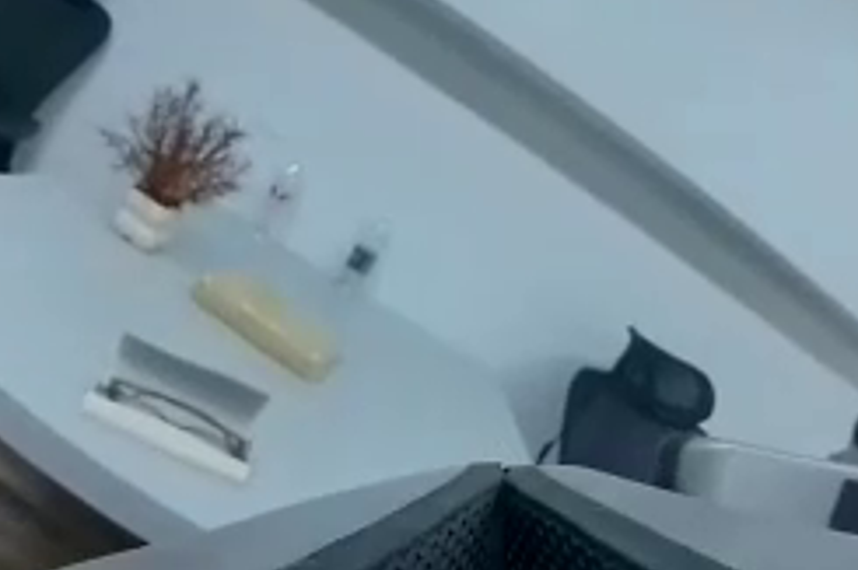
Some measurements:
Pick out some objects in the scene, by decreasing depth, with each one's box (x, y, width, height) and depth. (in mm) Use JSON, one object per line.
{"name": "small glass bottle", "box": [336, 220, 53, 70], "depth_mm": 1347}
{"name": "small glass bottle", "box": [259, 164, 42, 77], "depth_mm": 1292}
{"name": "black office chair", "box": [539, 329, 175, 157], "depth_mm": 1246}
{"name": "yellow pouch", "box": [193, 273, 147, 108], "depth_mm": 737}

